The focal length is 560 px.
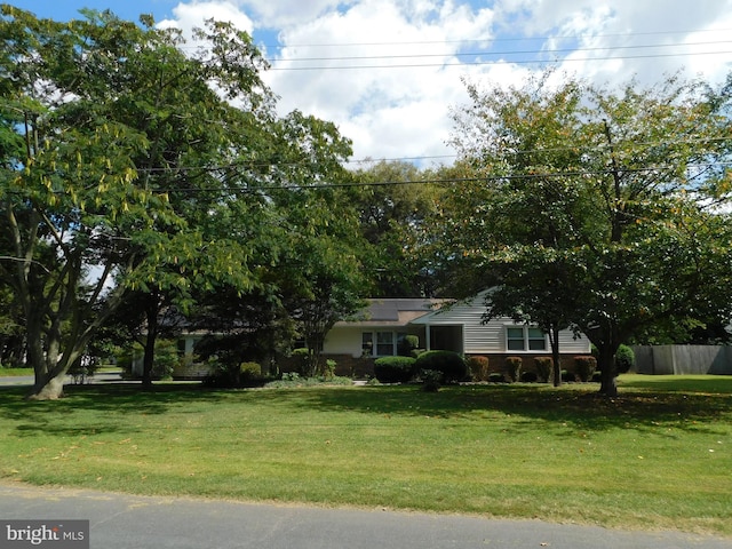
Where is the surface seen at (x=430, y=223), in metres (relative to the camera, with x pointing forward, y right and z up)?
(16.97, 1.94, 1.53)

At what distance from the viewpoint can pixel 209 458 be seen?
27.6ft

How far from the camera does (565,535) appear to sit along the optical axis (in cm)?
511

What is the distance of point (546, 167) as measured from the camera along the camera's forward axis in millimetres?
13438

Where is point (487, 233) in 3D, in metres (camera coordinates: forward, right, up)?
(14.84, 3.21, 1.07)

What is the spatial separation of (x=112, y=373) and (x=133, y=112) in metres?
36.4

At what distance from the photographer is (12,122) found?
13555mm

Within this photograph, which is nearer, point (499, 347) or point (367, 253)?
point (367, 253)

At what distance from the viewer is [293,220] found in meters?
17.0

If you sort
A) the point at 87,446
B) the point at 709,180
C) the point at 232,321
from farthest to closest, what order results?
the point at 232,321 > the point at 709,180 > the point at 87,446

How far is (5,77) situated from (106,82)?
238 cm

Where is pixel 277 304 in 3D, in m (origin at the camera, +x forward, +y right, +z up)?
(21.78, -3.42, -1.17)

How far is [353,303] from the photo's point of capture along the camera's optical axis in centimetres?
2323

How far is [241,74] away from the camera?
654 inches

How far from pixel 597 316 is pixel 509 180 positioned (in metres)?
4.09

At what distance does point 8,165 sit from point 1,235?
16.4ft

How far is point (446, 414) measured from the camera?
13117 mm

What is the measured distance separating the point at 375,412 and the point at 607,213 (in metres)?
7.76

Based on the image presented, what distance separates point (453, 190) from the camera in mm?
16594

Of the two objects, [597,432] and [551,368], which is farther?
[551,368]

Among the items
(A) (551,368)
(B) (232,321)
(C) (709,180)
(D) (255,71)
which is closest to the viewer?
(C) (709,180)

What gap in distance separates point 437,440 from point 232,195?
31.6ft
